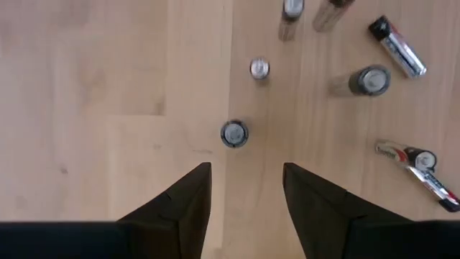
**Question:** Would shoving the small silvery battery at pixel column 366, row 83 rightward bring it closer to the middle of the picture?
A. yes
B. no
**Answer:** B

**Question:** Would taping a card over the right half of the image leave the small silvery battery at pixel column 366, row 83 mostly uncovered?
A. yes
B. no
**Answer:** B

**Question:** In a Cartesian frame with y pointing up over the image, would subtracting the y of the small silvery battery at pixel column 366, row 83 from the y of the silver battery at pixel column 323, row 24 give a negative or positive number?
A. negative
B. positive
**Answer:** B

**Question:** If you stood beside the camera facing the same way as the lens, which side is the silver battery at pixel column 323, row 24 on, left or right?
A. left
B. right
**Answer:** B

